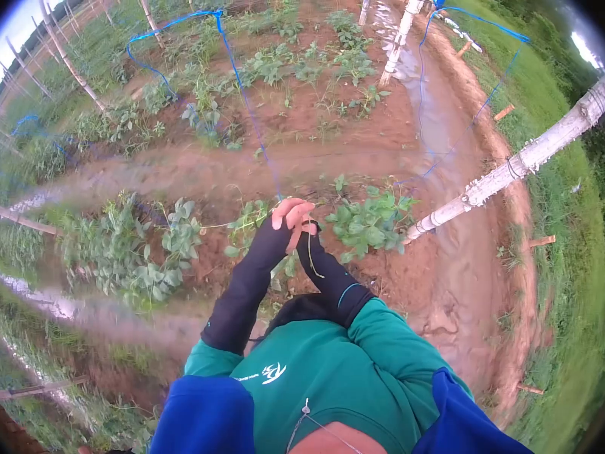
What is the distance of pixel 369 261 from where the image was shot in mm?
1212

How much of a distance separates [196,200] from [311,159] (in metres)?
0.793

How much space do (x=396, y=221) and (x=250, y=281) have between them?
0.948m

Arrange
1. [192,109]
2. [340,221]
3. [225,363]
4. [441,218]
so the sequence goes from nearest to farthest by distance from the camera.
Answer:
[225,363] → [441,218] → [340,221] → [192,109]

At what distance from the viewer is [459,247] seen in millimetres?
1376

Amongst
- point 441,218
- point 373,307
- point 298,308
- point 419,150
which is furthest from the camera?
point 419,150

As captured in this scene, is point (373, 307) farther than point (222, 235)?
No

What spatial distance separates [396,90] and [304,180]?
3.464 ft

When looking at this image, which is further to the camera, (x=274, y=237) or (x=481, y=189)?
(x=481, y=189)

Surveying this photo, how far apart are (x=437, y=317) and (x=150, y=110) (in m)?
2.625

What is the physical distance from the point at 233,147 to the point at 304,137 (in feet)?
1.590

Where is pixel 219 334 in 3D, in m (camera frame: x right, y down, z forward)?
(-0.138, 0.180, 0.342)

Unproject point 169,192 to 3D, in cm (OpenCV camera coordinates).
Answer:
(-93.6, -24.8, 144.7)

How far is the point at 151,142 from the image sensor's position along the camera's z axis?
1501 millimetres

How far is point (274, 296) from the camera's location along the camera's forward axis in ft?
3.992

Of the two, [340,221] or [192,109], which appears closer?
[340,221]

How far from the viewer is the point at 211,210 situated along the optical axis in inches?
53.31

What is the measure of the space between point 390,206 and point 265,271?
2.071 ft

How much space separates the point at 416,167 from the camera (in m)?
1.486

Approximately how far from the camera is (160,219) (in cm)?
130.9

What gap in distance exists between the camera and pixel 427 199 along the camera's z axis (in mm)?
1369

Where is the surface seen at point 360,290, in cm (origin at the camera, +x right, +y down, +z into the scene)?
(11.1, 11.9, 42.0)

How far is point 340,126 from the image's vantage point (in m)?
1.493
